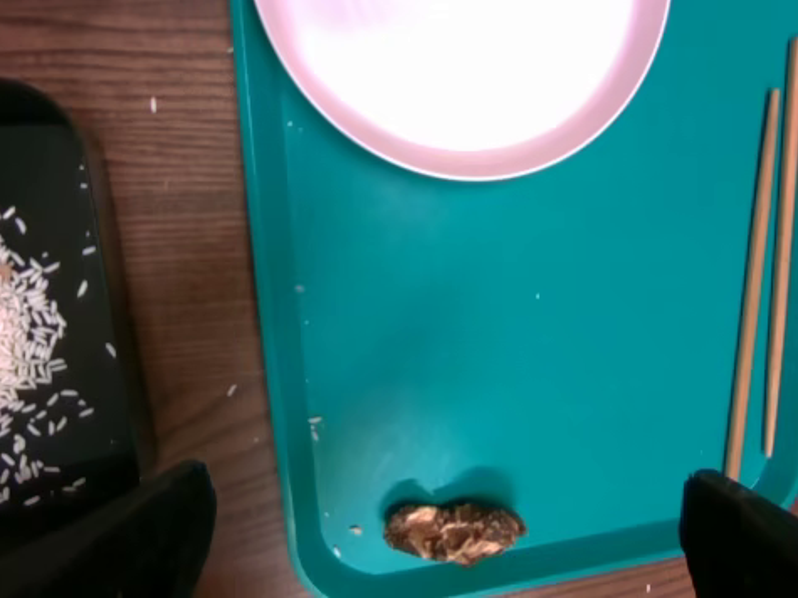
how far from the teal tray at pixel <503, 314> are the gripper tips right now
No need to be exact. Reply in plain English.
Right now, the teal tray at pixel <503, 314> is 7 inches from the gripper tips.

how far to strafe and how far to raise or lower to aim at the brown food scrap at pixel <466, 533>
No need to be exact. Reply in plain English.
The lateral and vertical move bringing the gripper in line with the brown food scrap at pixel <466, 533> is 0 inches right and 6 inches down.

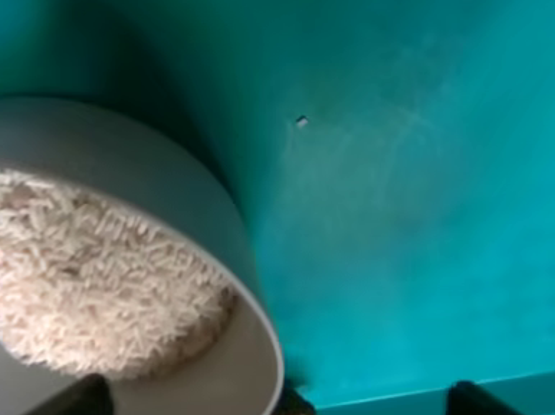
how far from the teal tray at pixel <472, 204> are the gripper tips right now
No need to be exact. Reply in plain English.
Right now, the teal tray at pixel <472, 204> is 3 inches from the gripper tips.

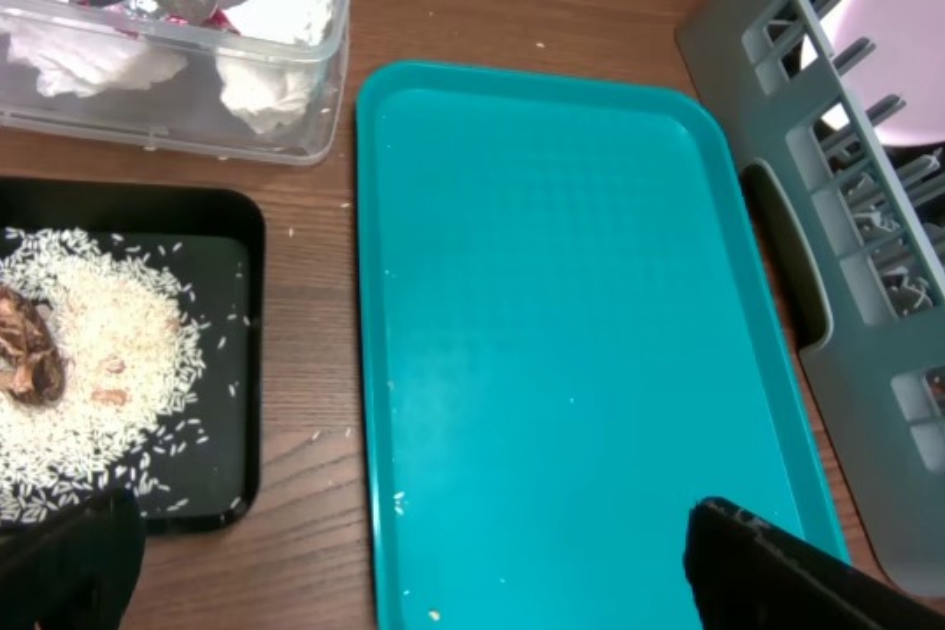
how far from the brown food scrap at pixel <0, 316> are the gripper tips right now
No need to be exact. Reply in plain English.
Right now, the brown food scrap at pixel <0, 316> is 11 inches from the gripper tips.

